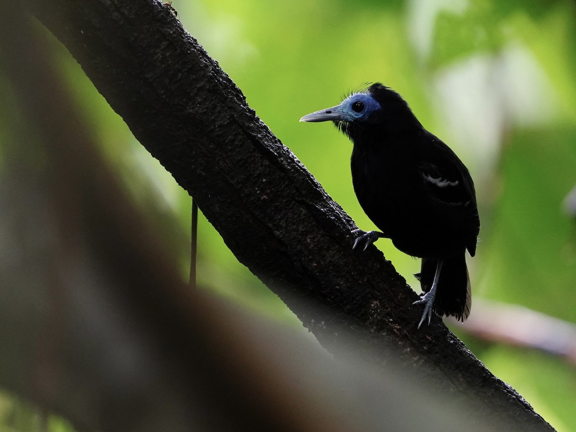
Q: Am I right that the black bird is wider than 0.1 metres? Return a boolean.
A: false
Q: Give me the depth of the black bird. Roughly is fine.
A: The black bird is at a depth of 0.44 metres.
